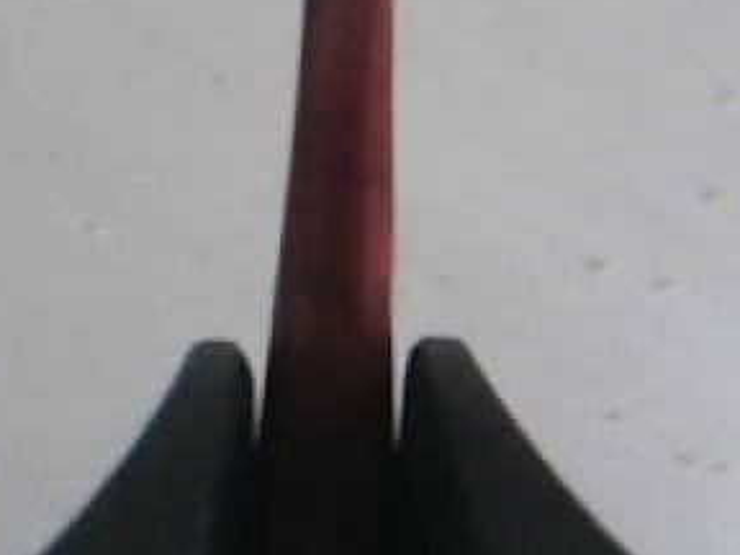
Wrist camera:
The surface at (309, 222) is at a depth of 10.7 centimeters.
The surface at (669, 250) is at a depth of 21.0 centimeters.
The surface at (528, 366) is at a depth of 21.0 centimeters.
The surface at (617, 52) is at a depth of 19.3 centimeters.
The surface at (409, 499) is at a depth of 10.3 centimeters.
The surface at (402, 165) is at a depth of 18.8 centimeters.
